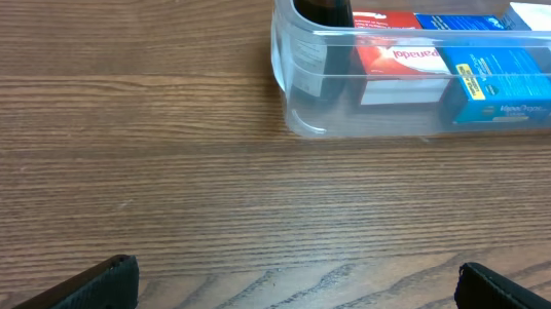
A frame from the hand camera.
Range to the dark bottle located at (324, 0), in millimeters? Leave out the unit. 198
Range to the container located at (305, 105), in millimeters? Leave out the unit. 215
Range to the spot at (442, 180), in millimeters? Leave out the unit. 234
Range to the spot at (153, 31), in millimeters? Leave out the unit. 304
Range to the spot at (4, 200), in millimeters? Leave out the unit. 207
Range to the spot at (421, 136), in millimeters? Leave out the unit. 255
